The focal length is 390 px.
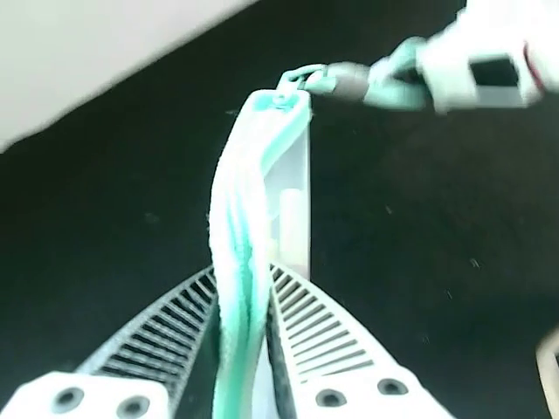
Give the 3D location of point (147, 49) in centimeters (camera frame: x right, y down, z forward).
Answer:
(-17.1, -20.8, 51.4)

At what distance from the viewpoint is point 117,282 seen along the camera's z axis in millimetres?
405

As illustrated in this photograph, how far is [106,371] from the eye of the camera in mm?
86

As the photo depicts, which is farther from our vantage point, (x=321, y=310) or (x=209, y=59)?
(x=209, y=59)

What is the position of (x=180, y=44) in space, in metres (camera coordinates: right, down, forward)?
(-0.136, -0.228, 0.544)

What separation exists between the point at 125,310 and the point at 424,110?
0.368m

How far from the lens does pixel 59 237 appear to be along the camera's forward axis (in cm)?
45.3

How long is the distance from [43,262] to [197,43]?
356 millimetres

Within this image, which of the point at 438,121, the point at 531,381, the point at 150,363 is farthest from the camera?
the point at 438,121

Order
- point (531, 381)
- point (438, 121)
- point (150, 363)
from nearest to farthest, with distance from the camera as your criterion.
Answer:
1. point (150, 363)
2. point (531, 381)
3. point (438, 121)

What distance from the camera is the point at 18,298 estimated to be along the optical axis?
1.396 ft

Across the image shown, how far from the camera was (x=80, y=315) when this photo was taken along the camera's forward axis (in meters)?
0.397

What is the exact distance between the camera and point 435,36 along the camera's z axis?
46.7 centimetres

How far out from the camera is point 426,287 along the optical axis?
333 millimetres

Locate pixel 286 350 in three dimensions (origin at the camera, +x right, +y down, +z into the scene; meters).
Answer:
(0.002, 0.032, 0.091)

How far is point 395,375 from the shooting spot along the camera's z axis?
80 mm

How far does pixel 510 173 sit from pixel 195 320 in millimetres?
358

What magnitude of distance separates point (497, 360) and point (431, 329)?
0.163 ft

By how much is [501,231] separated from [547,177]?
70 mm

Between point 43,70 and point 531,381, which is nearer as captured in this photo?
point 531,381

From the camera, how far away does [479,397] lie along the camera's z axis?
0.287 meters

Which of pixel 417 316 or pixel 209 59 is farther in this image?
pixel 209 59

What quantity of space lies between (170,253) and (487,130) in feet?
1.121
